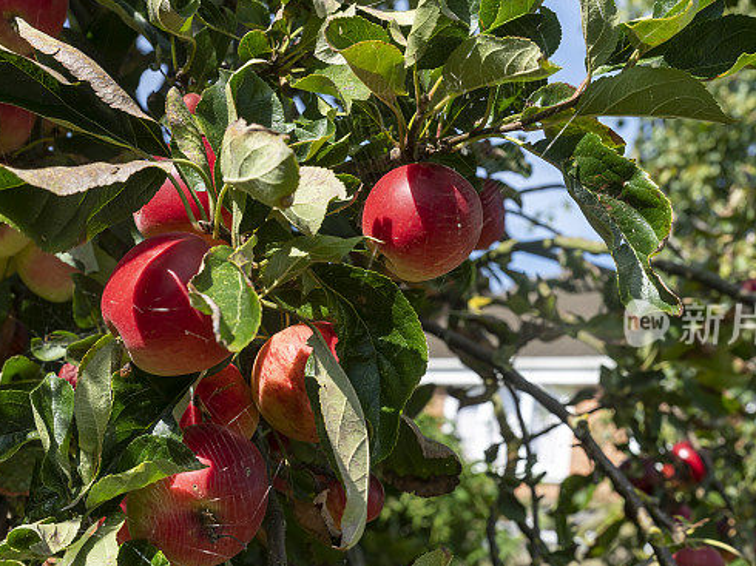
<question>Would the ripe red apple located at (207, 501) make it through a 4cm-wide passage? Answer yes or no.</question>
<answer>No.</answer>
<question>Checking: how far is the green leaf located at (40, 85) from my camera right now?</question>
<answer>65.2cm.</answer>
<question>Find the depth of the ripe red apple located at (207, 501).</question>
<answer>66.9cm.</answer>
